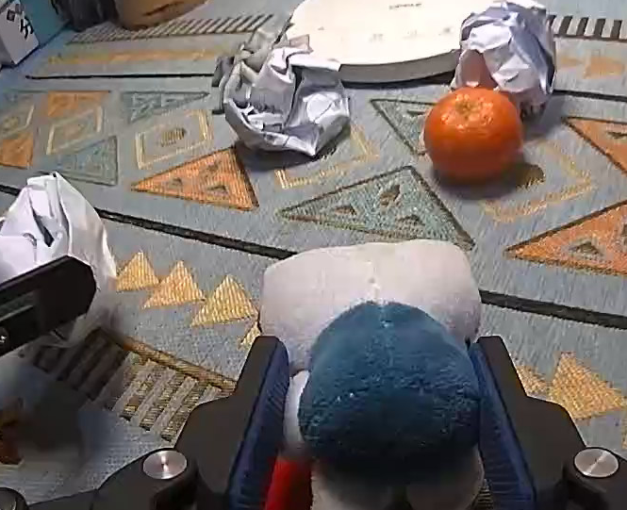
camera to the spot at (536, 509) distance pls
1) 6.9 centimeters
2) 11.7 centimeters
1
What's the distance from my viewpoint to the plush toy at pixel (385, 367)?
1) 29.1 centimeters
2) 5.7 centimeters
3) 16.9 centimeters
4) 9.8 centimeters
4
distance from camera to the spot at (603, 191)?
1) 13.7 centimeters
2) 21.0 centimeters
2
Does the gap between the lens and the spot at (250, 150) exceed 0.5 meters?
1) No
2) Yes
1
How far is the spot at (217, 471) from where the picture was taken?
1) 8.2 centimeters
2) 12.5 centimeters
1
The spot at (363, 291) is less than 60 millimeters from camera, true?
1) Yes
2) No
2
